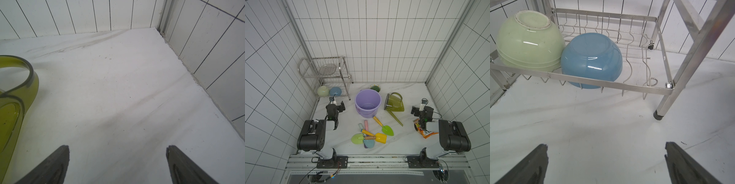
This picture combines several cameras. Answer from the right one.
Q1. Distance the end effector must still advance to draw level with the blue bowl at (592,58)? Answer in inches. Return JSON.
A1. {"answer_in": 4.3}

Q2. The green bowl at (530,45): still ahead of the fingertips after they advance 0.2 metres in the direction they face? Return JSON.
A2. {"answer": false}

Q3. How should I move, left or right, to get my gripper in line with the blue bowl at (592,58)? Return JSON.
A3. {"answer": "left"}

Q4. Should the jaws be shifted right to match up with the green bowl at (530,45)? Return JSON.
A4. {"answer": false}

